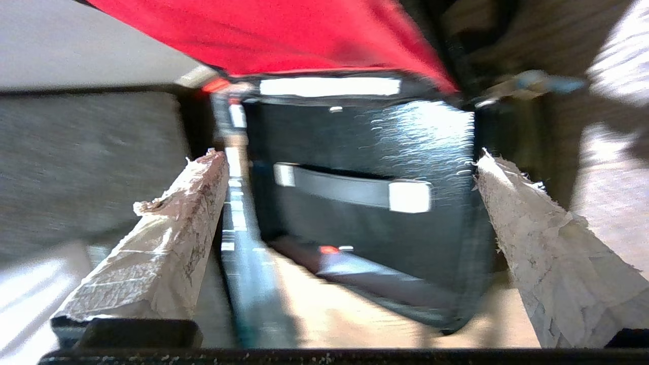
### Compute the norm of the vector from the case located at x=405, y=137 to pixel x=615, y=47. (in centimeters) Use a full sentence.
A string stretched from the case located at x=405, y=137 to pixel x=615, y=47 would measure 20.7 centimetres.

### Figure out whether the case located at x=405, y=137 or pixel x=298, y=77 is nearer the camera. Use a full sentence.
Between pixel x=298, y=77 and the case located at x=405, y=137, the one more in the foreground is the case located at x=405, y=137.

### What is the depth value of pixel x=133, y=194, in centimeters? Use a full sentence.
The distance from the camera to pixel x=133, y=194 is 63.8 centimetres.

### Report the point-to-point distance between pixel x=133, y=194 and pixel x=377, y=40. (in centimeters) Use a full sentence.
A straight line from pixel x=133, y=194 to pixel x=377, y=40 would be 60.8 centimetres long.

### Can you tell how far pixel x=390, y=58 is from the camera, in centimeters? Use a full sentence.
The range from the camera to pixel x=390, y=58 is 23.6 centimetres.

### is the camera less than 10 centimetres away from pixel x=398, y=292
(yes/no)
no

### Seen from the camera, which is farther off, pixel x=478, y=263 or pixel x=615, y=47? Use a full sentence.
Looking at pixel x=478, y=263 and pixel x=615, y=47, the one further back is pixel x=615, y=47.

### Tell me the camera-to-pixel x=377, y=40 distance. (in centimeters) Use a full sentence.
Along the camera's viewing axis, pixel x=377, y=40 is 21.7 centimetres out.

